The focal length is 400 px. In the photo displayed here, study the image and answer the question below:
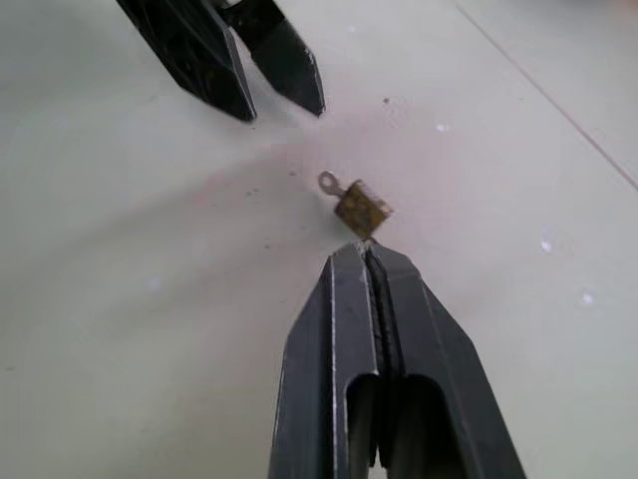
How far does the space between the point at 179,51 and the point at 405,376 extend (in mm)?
143

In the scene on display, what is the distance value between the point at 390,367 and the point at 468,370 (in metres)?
0.01

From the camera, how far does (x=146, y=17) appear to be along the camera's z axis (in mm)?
142

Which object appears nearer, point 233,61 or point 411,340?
point 411,340

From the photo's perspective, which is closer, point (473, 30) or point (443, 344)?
point (443, 344)

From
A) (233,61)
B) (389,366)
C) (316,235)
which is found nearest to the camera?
(389,366)

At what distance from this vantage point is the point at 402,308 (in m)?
0.07

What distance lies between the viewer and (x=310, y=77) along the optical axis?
199 millimetres

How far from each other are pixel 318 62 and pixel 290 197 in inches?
3.72

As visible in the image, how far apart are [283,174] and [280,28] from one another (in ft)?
0.23

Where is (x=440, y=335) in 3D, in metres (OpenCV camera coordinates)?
(0.021, 0.016, 0.065)

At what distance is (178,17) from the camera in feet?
0.46

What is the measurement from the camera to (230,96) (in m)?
0.16

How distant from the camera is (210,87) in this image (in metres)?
0.15

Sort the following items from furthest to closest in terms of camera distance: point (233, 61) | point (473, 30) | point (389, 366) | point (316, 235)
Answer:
point (473, 30) → point (316, 235) → point (233, 61) → point (389, 366)

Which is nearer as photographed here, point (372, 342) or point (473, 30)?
point (372, 342)

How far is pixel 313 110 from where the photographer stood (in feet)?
0.69

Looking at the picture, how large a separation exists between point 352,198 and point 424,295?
0.13m

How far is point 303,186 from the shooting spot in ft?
0.69

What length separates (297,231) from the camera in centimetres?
19.9

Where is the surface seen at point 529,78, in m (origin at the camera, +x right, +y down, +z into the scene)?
(0.160, -0.118, 0.290)

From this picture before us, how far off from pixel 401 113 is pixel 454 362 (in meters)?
0.21

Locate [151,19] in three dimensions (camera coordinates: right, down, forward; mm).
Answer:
(-60, -80, 143)
